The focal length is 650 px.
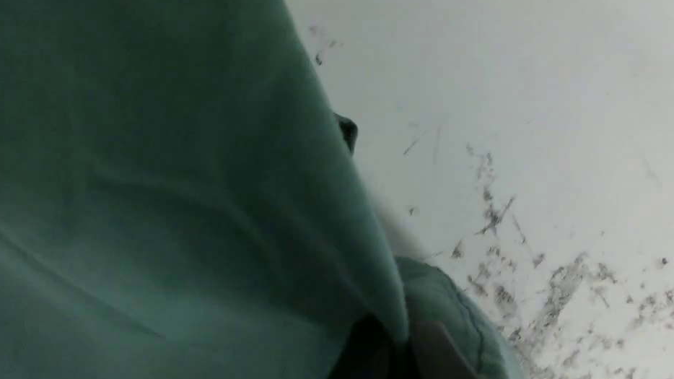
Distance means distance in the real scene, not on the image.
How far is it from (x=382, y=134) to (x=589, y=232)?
0.345 ft

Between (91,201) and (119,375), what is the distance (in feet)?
0.219

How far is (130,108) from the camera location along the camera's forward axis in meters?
0.242

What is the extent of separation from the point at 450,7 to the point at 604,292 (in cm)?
14.7

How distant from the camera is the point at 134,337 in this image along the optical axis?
25.3cm

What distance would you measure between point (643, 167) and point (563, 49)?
0.066 m

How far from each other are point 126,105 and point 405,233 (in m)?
0.125

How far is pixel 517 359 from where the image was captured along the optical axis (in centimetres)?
28.8

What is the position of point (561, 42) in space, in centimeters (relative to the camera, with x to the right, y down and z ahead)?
(10.3, -6.7, 29.6)

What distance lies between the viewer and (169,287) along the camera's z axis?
24.3cm

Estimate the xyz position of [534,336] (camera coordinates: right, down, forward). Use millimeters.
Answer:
(89, 67, 291)

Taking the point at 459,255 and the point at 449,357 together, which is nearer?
the point at 449,357

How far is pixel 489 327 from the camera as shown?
0.283 metres

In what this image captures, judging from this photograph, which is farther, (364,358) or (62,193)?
(62,193)

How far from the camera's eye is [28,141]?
249 mm

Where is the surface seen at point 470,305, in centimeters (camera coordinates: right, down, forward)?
(5.8, 5.0, 28.2)

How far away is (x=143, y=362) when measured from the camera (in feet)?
0.830

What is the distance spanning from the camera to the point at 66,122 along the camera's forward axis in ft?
0.807

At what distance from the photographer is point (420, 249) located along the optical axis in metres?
0.288

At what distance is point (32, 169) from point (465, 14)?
0.190 metres

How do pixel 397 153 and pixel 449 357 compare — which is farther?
pixel 397 153
